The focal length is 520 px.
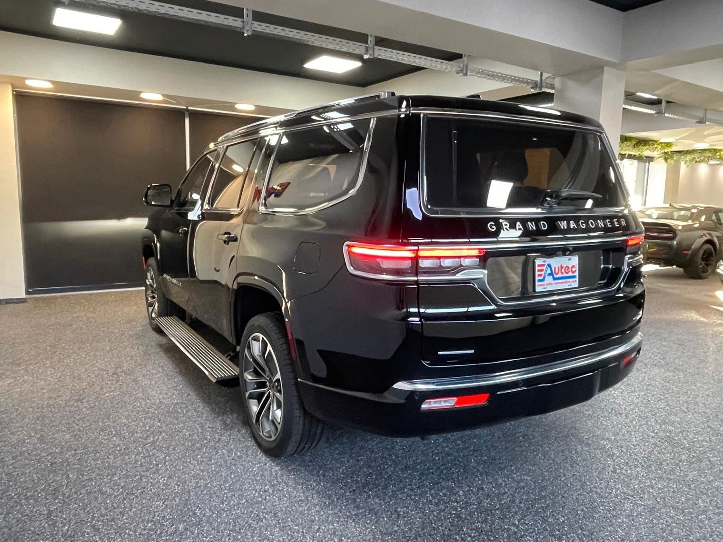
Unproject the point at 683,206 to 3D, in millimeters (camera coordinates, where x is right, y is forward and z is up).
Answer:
(5890, 9520, 1175)

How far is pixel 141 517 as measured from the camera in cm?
219

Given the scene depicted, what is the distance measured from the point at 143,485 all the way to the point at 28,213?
583 centimetres

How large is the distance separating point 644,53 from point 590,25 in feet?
2.11

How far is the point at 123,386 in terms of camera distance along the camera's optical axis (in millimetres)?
3712

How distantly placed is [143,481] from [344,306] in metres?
1.37

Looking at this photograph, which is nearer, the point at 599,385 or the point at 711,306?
the point at 599,385

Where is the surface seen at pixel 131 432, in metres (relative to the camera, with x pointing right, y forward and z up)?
(-1.32, 2.99, -0.93)

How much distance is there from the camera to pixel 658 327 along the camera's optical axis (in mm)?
5693

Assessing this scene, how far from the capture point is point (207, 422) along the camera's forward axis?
3145 millimetres

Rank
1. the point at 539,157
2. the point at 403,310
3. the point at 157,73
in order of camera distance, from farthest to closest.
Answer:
the point at 157,73
the point at 539,157
the point at 403,310

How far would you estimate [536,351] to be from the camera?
2.11 m

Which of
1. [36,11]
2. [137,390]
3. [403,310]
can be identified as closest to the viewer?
[403,310]

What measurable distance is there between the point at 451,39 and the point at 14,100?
5556 millimetres

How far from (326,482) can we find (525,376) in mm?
1112

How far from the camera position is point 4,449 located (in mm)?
2766

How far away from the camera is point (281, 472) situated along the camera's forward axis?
2587 mm

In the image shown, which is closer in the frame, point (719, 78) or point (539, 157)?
point (539, 157)

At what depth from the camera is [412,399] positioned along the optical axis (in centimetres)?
192

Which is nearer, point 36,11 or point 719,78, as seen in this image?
point 36,11

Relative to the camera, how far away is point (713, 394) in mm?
3721

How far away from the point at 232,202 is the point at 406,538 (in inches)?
82.8

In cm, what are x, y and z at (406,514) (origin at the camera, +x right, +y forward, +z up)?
(20, 226, -106)
